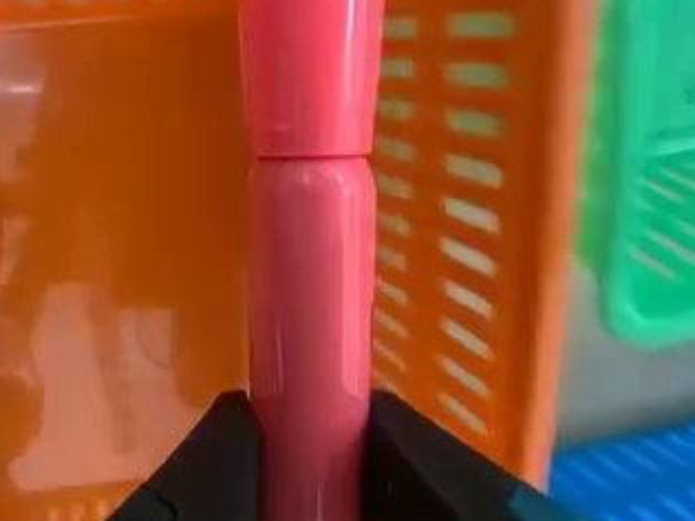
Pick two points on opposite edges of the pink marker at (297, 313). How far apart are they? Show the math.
Physical size ≈ 1.5 cm
Edges: (250, 313), (369, 313)
Apparent size = 369 − 250 = 119 px
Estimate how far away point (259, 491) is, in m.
0.09
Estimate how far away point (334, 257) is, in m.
0.09
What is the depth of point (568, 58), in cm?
8.7
